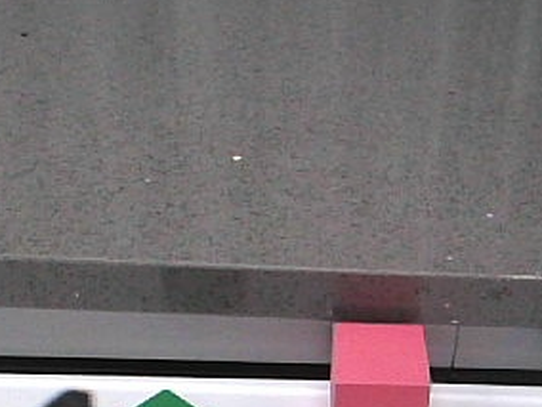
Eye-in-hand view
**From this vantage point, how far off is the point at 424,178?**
Depth: 70.8 centimetres.

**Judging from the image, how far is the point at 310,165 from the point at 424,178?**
Best guess: 8.9 centimetres.

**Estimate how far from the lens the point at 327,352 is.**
I'd say 64.3 centimetres.

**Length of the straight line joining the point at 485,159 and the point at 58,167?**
Looks like 32.9 centimetres.

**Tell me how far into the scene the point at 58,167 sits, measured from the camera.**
It's roughly 71.4 centimetres from the lens.

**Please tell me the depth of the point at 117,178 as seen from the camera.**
Its depth is about 70.1 centimetres.

